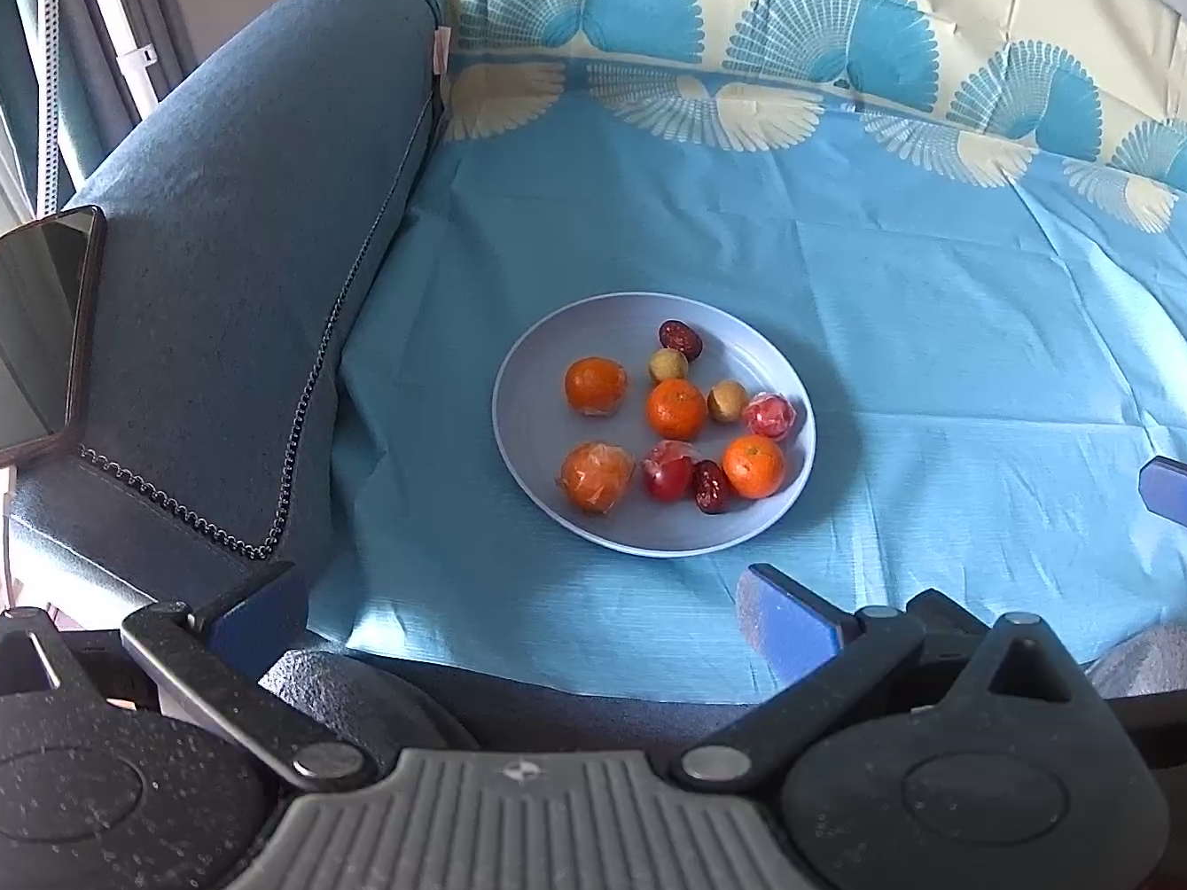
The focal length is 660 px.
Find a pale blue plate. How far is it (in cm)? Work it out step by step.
Position in the image: (538, 474)
Edge pixels: (496, 380), (811, 471)
Span in the image = sqrt((811 - 496)^2 + (471 - 380)^2) = 328 px
Physical span ≈ 19.6 cm
Distance = focal length * physical span / span in the image = 660 * 19.6 / 328 = 39.4 cm
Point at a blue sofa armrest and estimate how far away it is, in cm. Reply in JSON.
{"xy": [237, 261], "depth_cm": 33.0}
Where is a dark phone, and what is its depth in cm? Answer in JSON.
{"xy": [24, 341], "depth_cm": 23.7}
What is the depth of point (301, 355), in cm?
37.2
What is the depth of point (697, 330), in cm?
43.6
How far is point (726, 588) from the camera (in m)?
0.340
